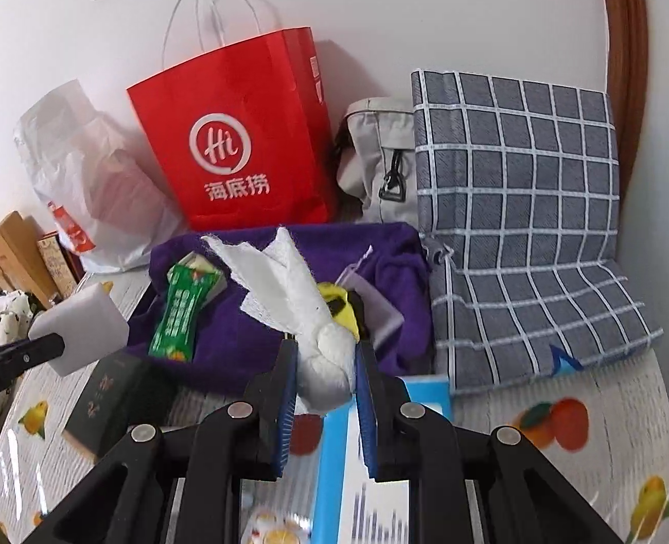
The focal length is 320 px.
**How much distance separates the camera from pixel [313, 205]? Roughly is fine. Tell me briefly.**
41 cm or so.

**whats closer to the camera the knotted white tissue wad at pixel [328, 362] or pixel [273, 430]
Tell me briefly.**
Pixel [273, 430] is nearer.

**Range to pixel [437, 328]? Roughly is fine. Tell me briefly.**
I'd say 27 cm.

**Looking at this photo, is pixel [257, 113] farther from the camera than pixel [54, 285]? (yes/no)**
No.

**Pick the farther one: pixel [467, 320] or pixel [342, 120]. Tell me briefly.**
Pixel [342, 120] lies farther out.

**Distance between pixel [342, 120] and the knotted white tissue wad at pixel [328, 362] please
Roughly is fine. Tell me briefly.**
Straight line: 34 cm.

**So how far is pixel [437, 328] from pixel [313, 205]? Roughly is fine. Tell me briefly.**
Somewhere around 23 cm.

